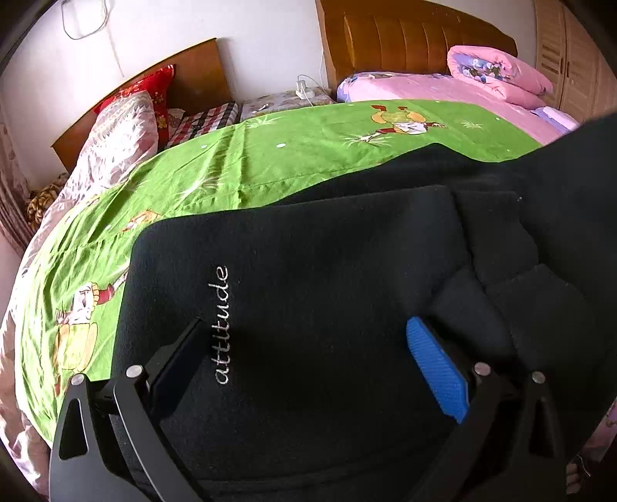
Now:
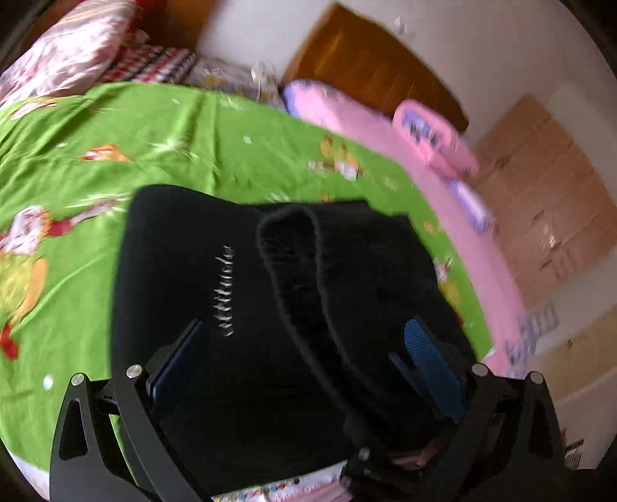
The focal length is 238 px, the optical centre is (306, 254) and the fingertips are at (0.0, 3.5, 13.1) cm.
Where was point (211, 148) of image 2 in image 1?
[239, 170]
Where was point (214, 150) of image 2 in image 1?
[242, 169]
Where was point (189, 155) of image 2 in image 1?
[215, 186]
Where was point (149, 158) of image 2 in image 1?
[176, 206]
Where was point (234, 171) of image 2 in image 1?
[265, 180]
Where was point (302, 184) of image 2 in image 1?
[353, 160]
